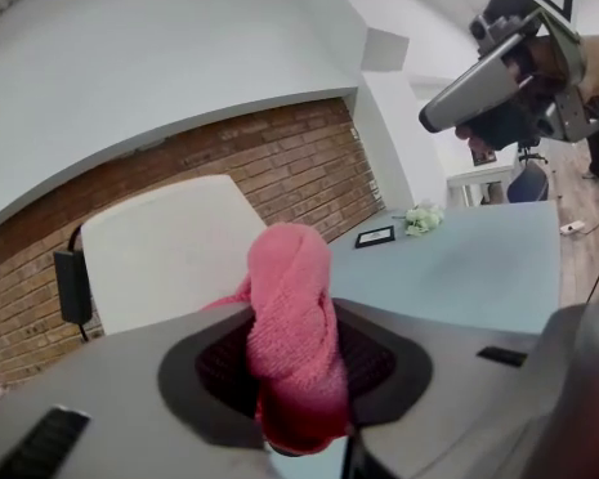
Depth of the cloth located at (290, 305) from the viewer? No need to be exact.
9 cm
Check the photo: how much farther is the spot at (187, 143) than the spot at (142, 115)? No need to be exact.
18 cm
I'd like to know how much farther the spot at (340, 54) is than the spot at (211, 332) from where the camera is. No need to be exact.
62 cm
How big is the depth gap between the spot at (352, 189) and the spot at (385, 291)? No need to be exact.
49 cm
Give me the range from the camera to the spot at (326, 196). No need to be exact.
88 cm
How far is the spot at (211, 332) from the spot at (187, 143)? No need to be exact.
75 cm
